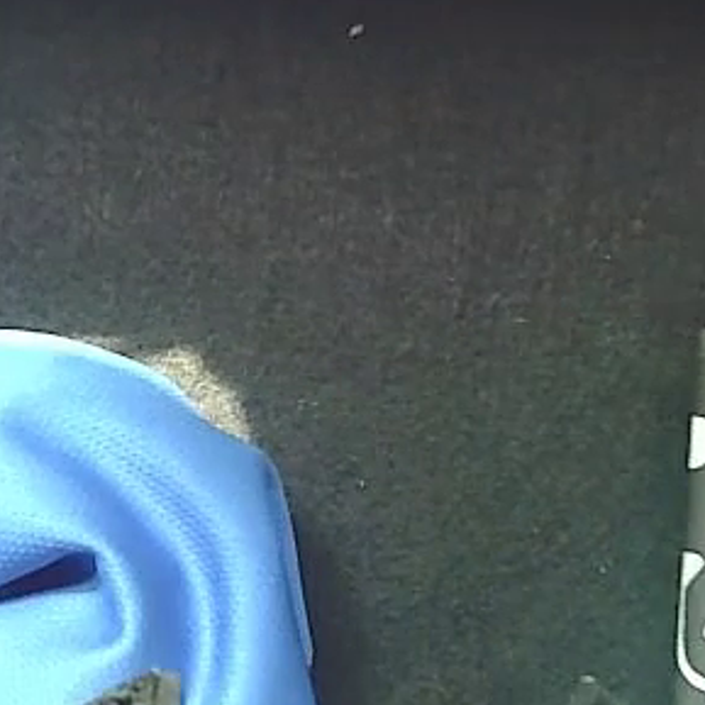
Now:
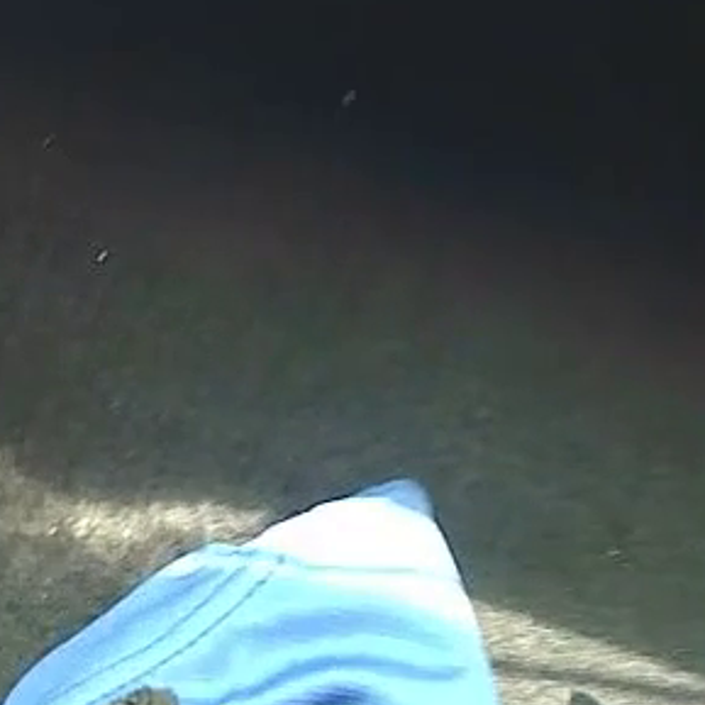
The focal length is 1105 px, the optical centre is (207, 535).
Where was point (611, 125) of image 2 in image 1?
out of view
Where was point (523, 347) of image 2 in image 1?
out of view
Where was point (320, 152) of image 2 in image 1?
out of view
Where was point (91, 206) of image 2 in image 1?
out of view
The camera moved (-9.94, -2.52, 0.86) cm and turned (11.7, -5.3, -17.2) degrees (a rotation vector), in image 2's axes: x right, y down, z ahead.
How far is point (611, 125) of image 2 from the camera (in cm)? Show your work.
In image 1: out of view, so can't triangulate
Depth: about 25.9 cm
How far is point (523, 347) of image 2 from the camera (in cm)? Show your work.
In image 1: out of view, so can't triangulate
Depth: about 25.0 cm
